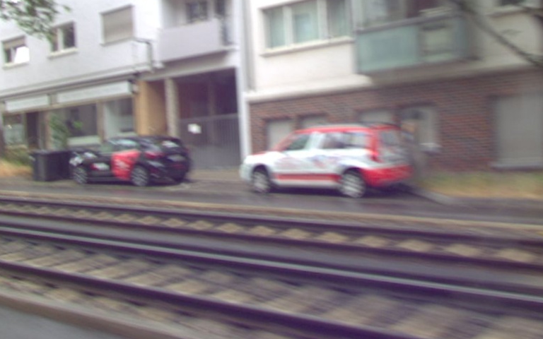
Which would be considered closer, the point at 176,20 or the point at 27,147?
the point at 176,20

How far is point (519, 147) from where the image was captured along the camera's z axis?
18261 mm

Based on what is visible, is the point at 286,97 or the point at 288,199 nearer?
the point at 288,199

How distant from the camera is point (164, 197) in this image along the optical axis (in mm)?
18748

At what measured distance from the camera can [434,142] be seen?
64.4 feet

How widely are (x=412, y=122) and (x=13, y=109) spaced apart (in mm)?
19777

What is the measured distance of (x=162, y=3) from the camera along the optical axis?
25.5 m

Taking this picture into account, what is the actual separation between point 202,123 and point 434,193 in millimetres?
11609

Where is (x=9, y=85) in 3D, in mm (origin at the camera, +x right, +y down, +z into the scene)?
(-12034, -3781, 31660)

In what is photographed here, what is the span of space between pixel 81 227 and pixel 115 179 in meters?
8.93

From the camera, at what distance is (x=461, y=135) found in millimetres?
19027

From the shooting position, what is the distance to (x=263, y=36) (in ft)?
75.5

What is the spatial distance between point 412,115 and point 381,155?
4946 millimetres

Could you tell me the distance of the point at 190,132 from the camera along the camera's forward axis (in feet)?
82.9

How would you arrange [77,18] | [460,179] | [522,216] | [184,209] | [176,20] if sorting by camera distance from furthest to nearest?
[77,18] > [176,20] > [460,179] > [184,209] > [522,216]

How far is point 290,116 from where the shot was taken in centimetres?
2240

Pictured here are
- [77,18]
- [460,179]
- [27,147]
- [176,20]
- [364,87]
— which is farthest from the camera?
[27,147]

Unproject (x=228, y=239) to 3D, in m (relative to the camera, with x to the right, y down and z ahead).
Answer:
(-0.61, 0.93, 9.76)

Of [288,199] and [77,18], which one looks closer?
[288,199]

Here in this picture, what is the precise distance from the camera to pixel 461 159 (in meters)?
19.1

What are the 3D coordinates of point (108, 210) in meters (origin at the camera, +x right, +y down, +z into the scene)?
(-3.38, 0.82, 14.48)

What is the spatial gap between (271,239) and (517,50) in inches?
398

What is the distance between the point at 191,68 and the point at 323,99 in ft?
19.0
